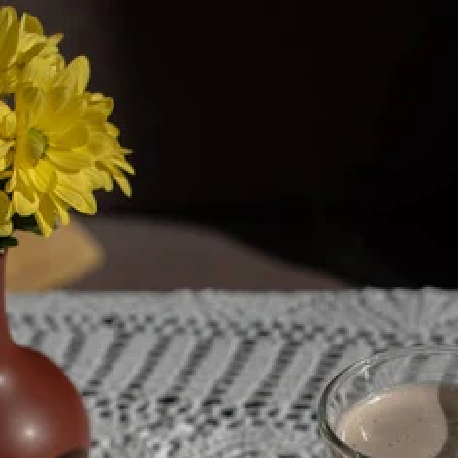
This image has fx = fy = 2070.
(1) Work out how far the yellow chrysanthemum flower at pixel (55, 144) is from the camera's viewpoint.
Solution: Approx. 745 millimetres
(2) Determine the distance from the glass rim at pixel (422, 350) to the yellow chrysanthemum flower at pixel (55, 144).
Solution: Approx. 154 millimetres
